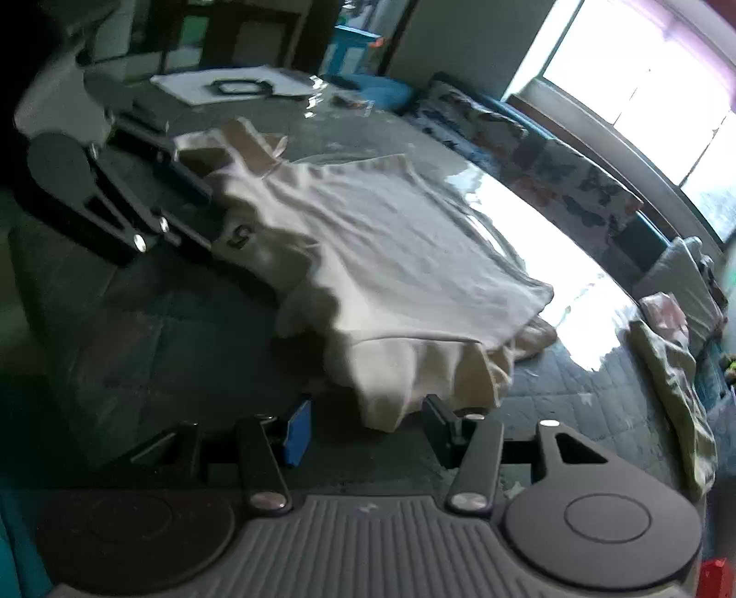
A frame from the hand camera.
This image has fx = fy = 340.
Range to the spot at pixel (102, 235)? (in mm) It's about 117 millimetres away.
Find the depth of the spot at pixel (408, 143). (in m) Approximately 0.531 metres.
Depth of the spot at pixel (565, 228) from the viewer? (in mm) The camera is 1469 millimetres from the spot at pixel (565, 228).
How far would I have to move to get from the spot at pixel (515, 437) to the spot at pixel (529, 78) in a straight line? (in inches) I'd say 103.3 inches.
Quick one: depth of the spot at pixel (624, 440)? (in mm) It's about 268 millimetres away.
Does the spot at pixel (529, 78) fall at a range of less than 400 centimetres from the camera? Yes
